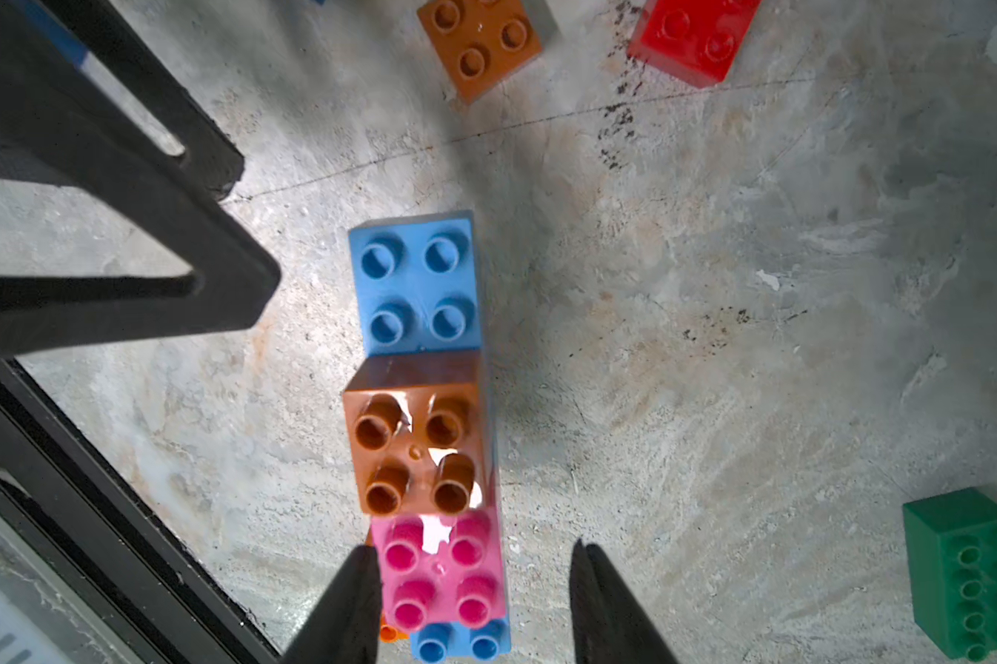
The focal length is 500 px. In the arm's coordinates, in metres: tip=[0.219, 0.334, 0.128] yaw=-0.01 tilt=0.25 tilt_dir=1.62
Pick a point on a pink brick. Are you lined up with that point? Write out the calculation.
Pink brick: at (436, 581)
Spot straight below the gripper: (465, 505)
Gap right in the picture ~ -0.008 m
Gap up in the picture ~ -0.023 m
Picture right, in the arm's axes = (cos(yaw), sin(yaw)) = (cos(-0.01), sin(-0.01)) = (1.000, -0.010)
Picture up, in the arm's axes = (-sin(yaw), cos(yaw)) = (0.010, 1.000)
Move = gap right * picture right + gap up * picture up = -0.008 * (1.000, -0.010) + (-0.023) * (0.010, 1.000) = (-0.008, -0.023) m
New position = tip + move = (0.219, 0.334) + (-0.008, -0.023) = (0.211, 0.311) m
Distance to move = sqrt((-0.008)**2 + (-0.023)**2) = 0.024 m
Lined up (within 0.02 m)? 0.024 >= 0.02, so no
